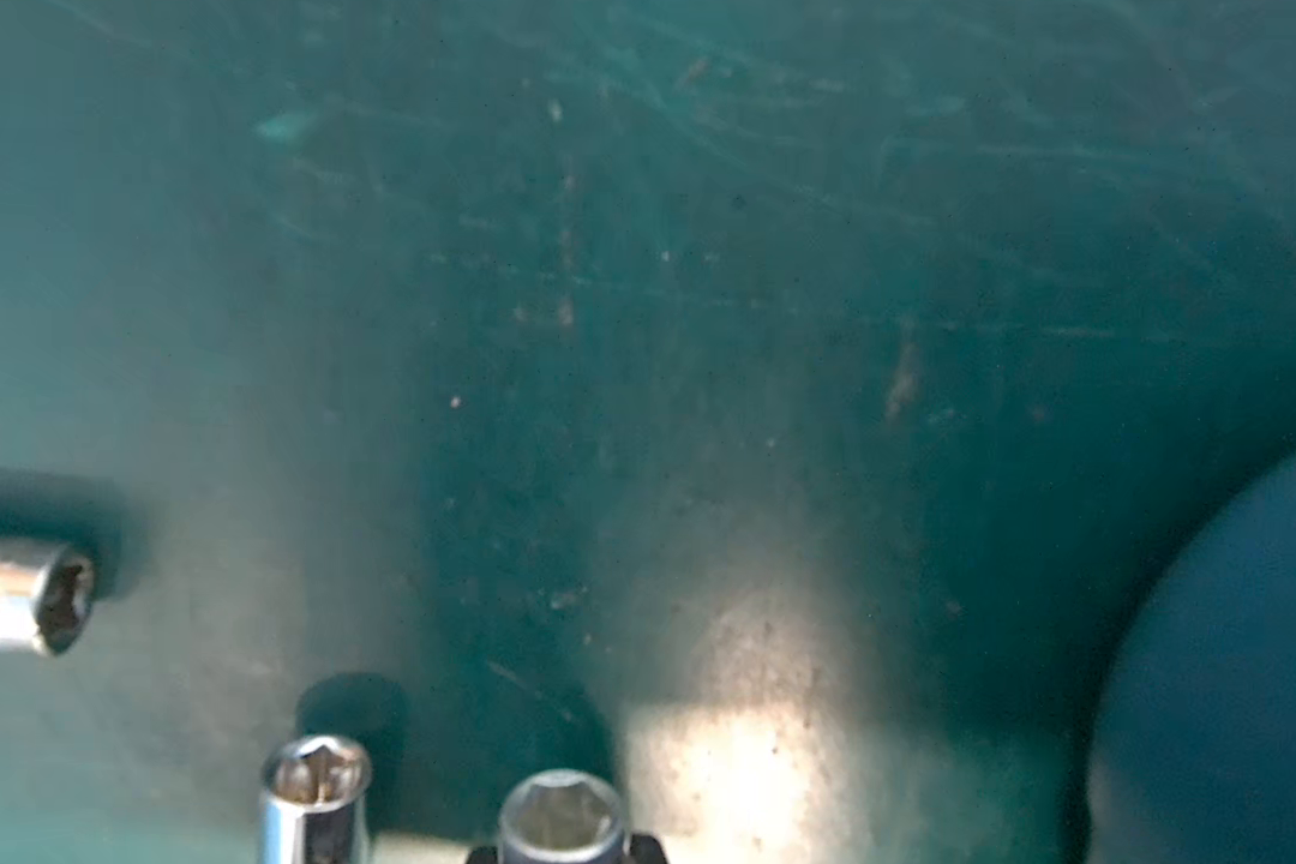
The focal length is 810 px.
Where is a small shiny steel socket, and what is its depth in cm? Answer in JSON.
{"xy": [322, 769], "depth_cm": 9.4}
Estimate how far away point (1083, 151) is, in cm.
8.0
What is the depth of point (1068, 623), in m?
0.09
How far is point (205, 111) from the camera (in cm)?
7.9
